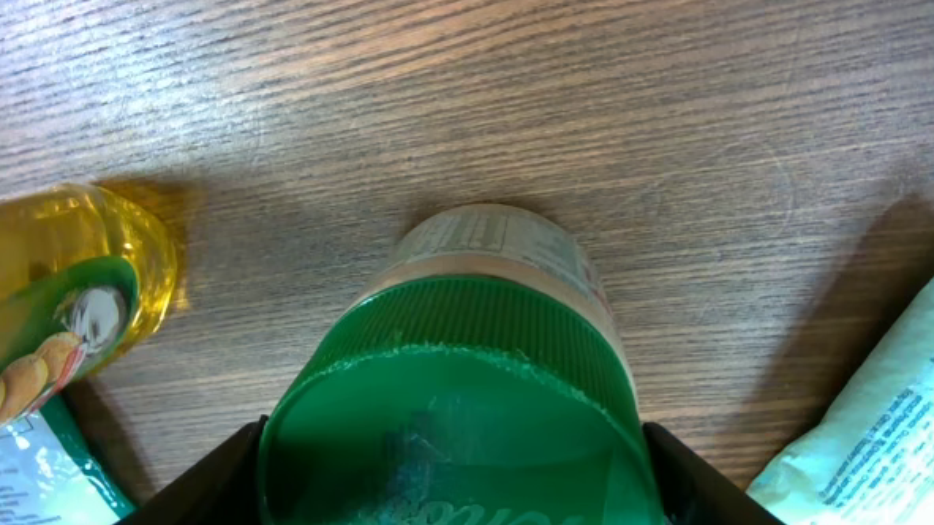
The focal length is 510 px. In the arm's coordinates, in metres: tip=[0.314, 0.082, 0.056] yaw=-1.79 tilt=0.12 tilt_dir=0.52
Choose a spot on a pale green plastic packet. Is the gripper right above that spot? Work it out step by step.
Pale green plastic packet: pixel (38, 497)
Spot straight below the gripper: (455, 449)
Error right in the image ≈ -0.162 m
Error up in the image ≈ -0.083 m
Image right, in the arm's axes = (cos(yaw), sin(yaw)) = (cos(-1.79), sin(-1.79)) = (-0.217, -0.976)
Image up, in the arm's axes = (-sin(yaw), cos(yaw)) = (0.976, -0.217)
Move = error right × image right + error up × image up = -0.162 × (-0.217, -0.976) + (-0.083) × (0.976, -0.217) = (-0.046, 0.176) m
Target = tip + move = (0.314, 0.082) + (-0.046, 0.176) = (0.268, 0.258) m
Length of the move = √((-0.046)² + 0.176²) = 0.182 m
Lined up (within 0.02 m)? 0.182 ≥ 0.02, so no
